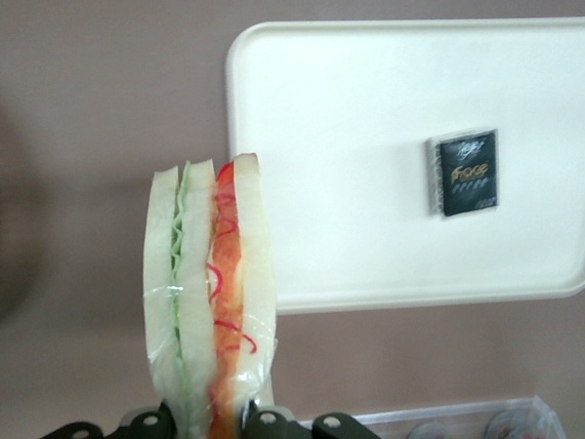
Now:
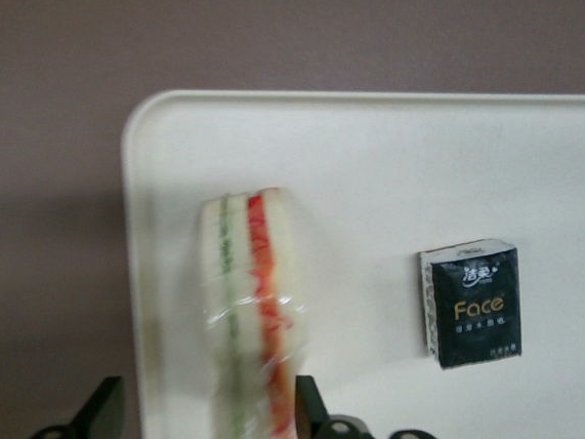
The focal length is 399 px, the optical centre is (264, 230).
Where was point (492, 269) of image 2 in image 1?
[480, 142]
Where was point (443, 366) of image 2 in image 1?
[446, 215]
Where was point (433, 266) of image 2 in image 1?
[441, 143]
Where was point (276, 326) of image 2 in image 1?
moved
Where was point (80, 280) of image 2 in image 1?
hidden
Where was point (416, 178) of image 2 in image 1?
[428, 84]
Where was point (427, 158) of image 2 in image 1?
[436, 69]
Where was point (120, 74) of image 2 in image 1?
[221, 11]
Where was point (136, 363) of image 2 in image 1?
hidden
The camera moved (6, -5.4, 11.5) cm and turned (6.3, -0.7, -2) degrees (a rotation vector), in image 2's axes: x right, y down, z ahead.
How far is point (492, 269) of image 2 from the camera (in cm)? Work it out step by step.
In image 1: (480, 142)
Lens distortion: small
With the camera's turn undone = (480, 142) rotated by (-6.3, 0.7, 2) degrees = (485, 194)
Shift in y = 194 - 269 = -75 px
Pixels from centre = 194 - 230 = -36 px
Depth = (focal length * move down - pixels from centre * move ahead) / shift = (399 * (-5.4) - (-36) * 11.5) / (-75) = (-2154.6 - (-414)) / (-75) = -1740.6 / (-75) = 23.2 cm
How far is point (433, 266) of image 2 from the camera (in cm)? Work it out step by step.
In image 1: (441, 143)
Lens distortion: small
With the camera's turn undone = (441, 143) rotated by (-6.3, 0.7, 2) degrees = (446, 194)
Shift in y = 194 - 266 = -72 px
Pixels from centre = 194 - 230 = -36 px
Depth = (focal length * move down - pixels from centre * move ahead) / shift = (399 * (-5.4) - (-36) * 11.5) / (-72) = (-2154.6 - (-414)) / (-72) = -1740.6 / (-72) = 24.2 cm
